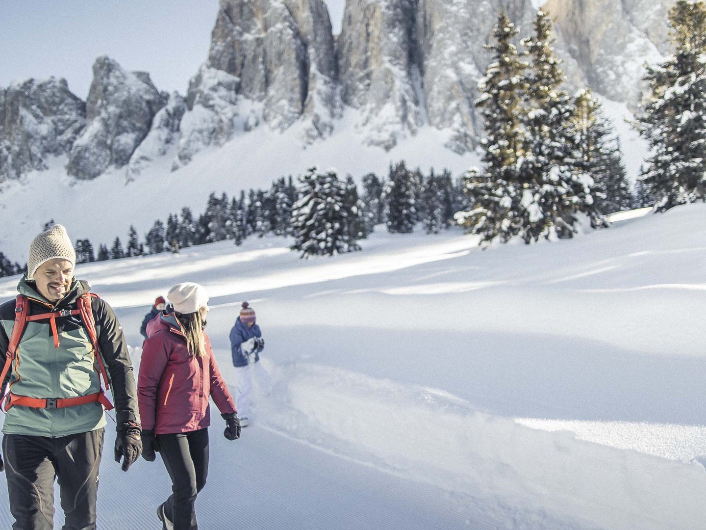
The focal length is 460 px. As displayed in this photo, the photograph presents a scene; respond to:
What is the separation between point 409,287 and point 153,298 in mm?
14452

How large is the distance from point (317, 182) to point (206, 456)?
3208cm

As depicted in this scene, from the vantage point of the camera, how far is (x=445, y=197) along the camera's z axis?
65494mm

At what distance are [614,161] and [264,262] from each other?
29751 millimetres

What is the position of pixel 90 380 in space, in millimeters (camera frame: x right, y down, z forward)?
(-1437, 634, 2630)

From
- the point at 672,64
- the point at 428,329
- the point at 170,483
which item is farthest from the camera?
the point at 672,64

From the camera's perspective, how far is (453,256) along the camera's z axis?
18257 millimetres

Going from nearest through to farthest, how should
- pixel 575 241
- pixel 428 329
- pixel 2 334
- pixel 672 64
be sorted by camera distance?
pixel 2 334 → pixel 428 329 → pixel 575 241 → pixel 672 64

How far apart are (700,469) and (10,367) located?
4207 millimetres

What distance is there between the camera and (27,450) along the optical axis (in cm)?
246

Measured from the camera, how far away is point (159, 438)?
309 cm

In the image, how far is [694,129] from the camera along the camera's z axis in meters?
17.9

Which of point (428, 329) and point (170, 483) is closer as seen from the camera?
point (170, 483)

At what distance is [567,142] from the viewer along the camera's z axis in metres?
18.1

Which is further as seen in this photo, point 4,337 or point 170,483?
point 170,483

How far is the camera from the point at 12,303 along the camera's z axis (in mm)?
2560

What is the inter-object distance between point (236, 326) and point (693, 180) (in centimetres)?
2010

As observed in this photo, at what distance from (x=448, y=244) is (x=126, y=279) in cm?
2133

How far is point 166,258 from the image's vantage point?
40.6 m

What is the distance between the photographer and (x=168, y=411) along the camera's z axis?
307 cm

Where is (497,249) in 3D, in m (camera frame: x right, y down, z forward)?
(5.27, -0.58, 16.34)

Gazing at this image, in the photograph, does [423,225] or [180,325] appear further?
[423,225]

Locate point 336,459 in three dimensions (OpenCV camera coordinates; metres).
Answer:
(-0.15, 1.94, 4.62)
